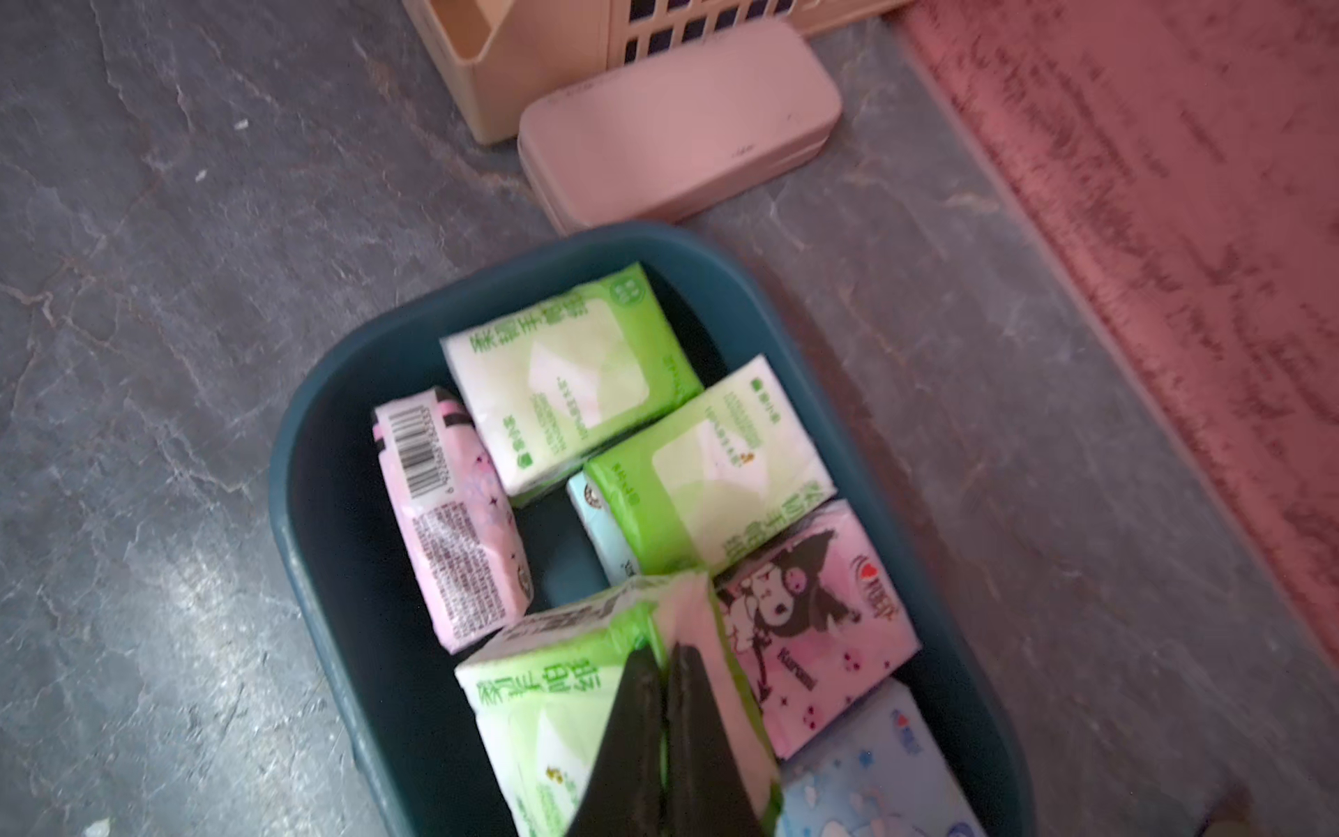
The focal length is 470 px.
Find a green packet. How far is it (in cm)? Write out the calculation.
Location: (704, 486)
Edge pixels: (624, 534), (801, 425)
Size in the image = √((801 - 624)² + (534 - 425)²) = 208 px
True size ≈ 7.0 cm
Depth = focal length × true size / size in the image = 470 × 7.0 / 208 = 15.8 cm
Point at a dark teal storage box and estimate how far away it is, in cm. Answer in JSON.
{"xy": [420, 754], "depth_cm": 12.7}
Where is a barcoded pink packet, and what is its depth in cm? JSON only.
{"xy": [443, 486], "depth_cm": 14.3}
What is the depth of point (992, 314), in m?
0.270
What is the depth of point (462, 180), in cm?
22.9
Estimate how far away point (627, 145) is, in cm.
21.7
